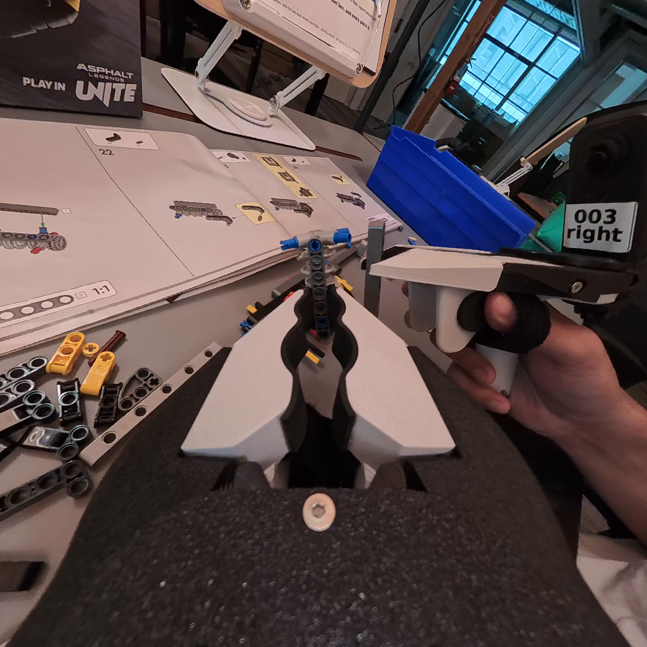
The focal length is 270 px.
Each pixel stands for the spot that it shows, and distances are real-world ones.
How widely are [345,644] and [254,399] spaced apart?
1.98 inches

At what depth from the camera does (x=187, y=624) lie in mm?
38

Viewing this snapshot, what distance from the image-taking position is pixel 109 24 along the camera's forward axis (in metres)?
0.241

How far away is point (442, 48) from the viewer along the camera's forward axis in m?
4.648

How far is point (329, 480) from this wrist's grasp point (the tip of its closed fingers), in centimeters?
11.1

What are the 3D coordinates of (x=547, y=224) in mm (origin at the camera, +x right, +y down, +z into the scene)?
(912, -403, 1103)

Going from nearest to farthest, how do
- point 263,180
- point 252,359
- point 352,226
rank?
point 252,359
point 263,180
point 352,226

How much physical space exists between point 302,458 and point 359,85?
21.77 inches

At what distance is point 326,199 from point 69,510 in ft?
1.321

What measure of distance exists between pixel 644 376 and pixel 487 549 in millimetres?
1157

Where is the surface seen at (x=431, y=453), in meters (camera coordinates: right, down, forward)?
(0.025, 0.031, 0.064)

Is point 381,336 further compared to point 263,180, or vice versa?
point 263,180

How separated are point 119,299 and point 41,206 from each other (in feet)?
0.302

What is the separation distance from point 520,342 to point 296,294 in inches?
4.92

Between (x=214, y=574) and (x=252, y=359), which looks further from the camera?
(x=252, y=359)

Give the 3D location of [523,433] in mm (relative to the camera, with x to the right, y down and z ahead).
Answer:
(185, 101, 250)

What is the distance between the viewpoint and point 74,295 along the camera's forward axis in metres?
0.163

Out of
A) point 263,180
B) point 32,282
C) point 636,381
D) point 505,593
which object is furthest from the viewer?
point 636,381

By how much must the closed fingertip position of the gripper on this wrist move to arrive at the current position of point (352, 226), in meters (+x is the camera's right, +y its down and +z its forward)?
(0.042, -0.124, 0.235)

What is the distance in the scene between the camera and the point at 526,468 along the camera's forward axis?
0.061 m

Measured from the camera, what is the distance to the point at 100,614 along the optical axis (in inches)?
1.52

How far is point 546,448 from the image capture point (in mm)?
251

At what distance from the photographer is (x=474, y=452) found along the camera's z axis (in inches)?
2.51

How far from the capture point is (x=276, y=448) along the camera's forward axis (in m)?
0.068

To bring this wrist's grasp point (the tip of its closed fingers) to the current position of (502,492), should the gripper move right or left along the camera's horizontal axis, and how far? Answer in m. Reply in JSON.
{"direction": "right", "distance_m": 0.037}

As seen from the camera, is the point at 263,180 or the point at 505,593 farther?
the point at 263,180

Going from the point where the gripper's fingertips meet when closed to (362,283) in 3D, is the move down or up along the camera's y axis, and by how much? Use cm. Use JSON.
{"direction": "up", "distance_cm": 3.3}
